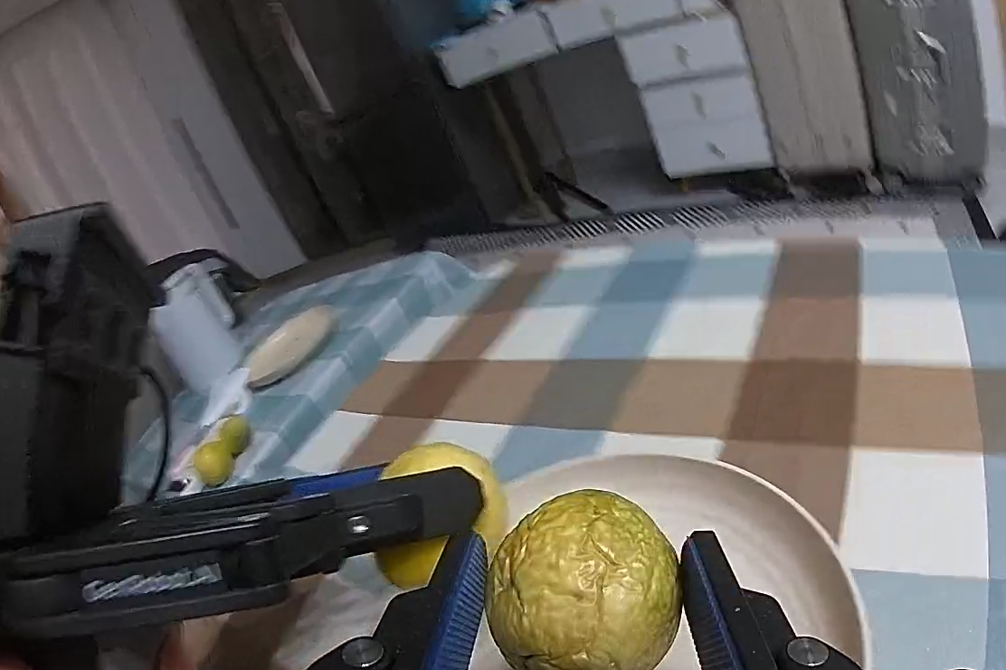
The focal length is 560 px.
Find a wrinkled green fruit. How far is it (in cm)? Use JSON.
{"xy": [583, 588], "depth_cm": 10.1}
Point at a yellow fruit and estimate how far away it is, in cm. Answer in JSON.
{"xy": [212, 462], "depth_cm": 58.6}
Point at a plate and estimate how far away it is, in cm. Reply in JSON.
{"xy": [302, 335], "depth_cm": 82.0}
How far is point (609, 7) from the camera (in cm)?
125.9
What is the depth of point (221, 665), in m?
0.257
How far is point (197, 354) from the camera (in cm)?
86.8
